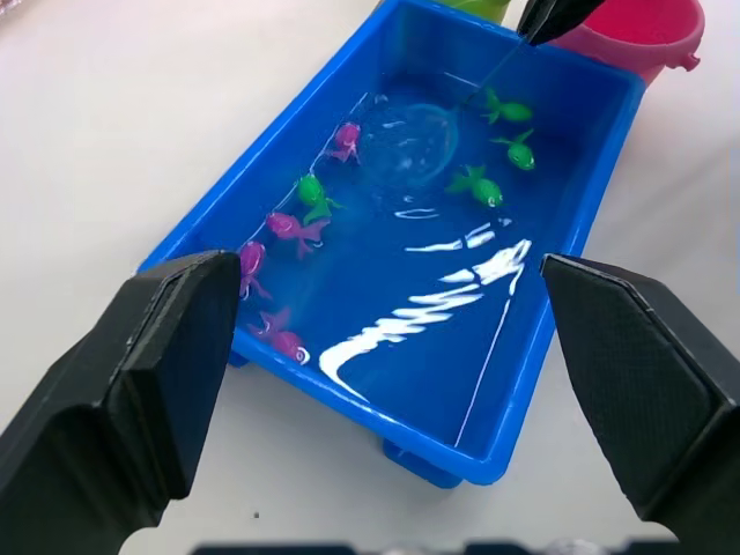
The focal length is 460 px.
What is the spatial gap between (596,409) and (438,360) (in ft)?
0.56

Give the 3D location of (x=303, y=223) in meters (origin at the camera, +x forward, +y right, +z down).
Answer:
(0.286, -0.040, -0.033)

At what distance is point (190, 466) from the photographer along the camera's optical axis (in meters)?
0.07

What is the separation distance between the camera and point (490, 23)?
29.4cm

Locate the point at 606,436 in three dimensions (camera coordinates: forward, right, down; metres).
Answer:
(0.076, 0.041, 0.028)

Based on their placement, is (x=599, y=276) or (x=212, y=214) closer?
(x=599, y=276)

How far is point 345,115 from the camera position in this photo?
310 millimetres

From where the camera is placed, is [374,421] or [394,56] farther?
[394,56]

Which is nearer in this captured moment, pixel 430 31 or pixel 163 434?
pixel 163 434

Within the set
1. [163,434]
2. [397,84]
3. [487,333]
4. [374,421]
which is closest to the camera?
[163,434]

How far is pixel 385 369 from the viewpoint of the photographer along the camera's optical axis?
0.803 ft

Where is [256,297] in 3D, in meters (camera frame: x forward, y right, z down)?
(0.266, -0.065, 0.013)

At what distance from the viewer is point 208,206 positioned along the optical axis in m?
0.23

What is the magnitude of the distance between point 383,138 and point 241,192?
0.411ft

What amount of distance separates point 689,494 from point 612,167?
237 millimetres

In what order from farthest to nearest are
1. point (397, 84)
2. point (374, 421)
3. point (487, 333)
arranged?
point (397, 84), point (487, 333), point (374, 421)

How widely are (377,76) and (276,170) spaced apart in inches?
4.63

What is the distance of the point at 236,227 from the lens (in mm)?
254

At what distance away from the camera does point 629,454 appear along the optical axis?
7.0cm

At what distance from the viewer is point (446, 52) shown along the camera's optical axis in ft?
1.03

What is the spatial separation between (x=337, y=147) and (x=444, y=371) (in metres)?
0.17

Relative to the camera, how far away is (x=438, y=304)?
0.26 metres

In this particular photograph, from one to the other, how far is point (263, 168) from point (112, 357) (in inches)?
8.17
